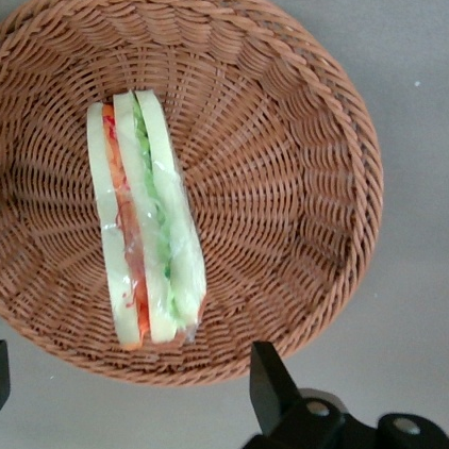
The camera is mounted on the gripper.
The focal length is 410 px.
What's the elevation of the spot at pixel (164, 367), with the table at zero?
49 mm
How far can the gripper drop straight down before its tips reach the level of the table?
171 mm
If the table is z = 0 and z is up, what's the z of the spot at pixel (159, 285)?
106 mm
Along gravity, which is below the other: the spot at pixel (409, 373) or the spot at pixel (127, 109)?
the spot at pixel (409, 373)
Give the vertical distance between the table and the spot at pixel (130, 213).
81 mm
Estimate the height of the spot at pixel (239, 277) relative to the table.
15 mm
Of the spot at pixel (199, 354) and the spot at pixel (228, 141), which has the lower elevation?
the spot at pixel (228, 141)
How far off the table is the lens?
293 mm
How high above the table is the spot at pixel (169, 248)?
91 mm
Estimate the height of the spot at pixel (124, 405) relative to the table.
0 mm
